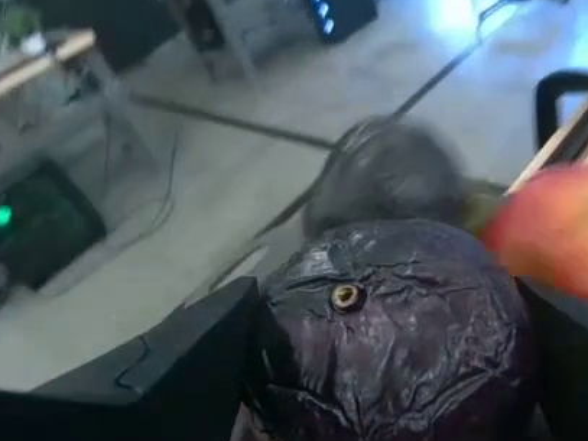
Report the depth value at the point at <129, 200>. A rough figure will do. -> around 2.8 metres
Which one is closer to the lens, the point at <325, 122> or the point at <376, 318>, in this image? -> the point at <376, 318>
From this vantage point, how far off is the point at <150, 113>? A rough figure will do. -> around 3.8 metres
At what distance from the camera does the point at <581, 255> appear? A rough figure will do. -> around 0.1 metres
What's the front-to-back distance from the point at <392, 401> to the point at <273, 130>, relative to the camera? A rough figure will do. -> around 2.8 metres
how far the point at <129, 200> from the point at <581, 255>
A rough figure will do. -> around 2.9 metres
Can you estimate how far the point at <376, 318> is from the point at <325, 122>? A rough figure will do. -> around 2.7 metres
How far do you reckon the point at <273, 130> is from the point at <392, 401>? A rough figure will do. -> around 2.8 metres
